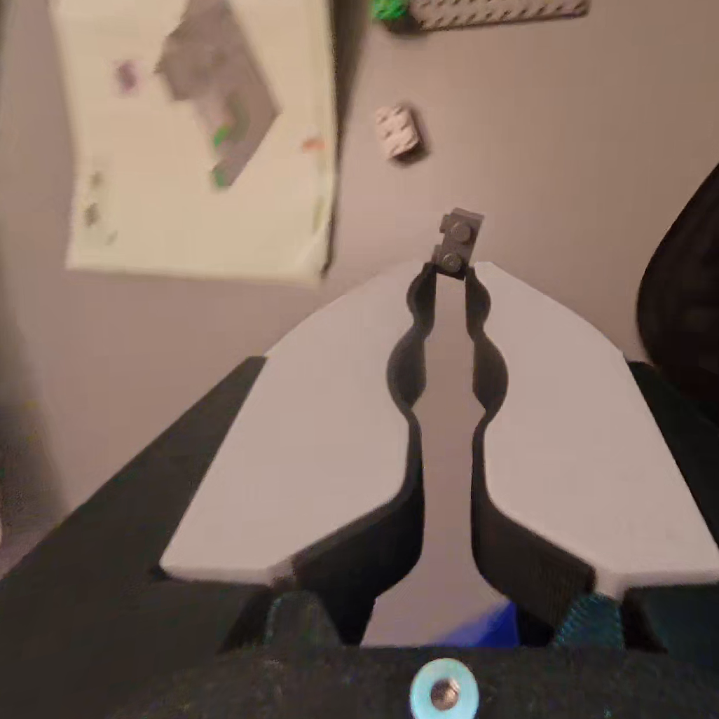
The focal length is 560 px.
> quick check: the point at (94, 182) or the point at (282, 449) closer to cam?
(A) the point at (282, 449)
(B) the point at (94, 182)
(A)
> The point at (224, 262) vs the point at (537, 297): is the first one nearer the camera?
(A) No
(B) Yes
(A)
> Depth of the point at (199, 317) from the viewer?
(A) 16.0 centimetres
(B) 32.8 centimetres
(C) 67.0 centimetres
(B)
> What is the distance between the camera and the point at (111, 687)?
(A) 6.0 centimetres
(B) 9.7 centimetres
(A)
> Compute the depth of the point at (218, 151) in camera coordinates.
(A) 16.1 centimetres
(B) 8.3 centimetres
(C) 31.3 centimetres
(C)
